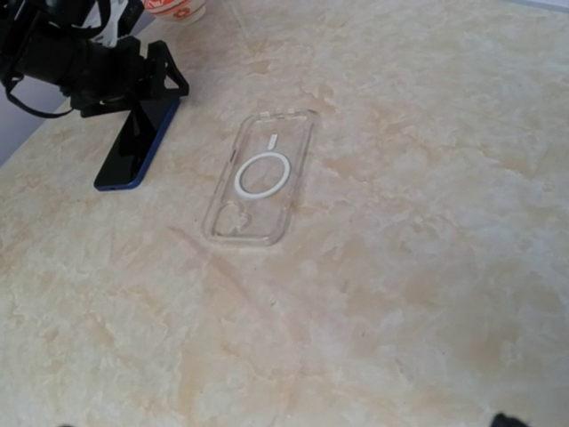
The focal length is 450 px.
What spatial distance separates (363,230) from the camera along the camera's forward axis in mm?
343

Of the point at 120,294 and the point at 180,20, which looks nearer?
the point at 120,294

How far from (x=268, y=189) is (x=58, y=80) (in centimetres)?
23.6

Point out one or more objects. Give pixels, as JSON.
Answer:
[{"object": "red-and-white cup", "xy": [175, 9]}]

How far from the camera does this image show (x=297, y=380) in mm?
295

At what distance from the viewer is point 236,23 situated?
2.011 feet

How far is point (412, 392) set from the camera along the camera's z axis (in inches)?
10.33

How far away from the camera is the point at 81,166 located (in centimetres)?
55.1

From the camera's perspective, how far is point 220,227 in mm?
400

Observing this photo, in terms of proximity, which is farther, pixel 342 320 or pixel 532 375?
pixel 342 320

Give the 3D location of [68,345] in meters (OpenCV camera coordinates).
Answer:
(-0.196, 0.121, 0.387)

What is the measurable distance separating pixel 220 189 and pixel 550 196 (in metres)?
0.283

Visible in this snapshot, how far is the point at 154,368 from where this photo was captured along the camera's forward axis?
341 mm

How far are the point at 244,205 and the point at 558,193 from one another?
0.257 metres

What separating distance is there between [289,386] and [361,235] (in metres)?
0.124

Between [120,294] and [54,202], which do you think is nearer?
[120,294]

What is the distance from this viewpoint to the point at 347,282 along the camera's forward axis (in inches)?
12.73

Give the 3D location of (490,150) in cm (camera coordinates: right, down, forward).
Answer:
(16.7, -5.0, 34.0)
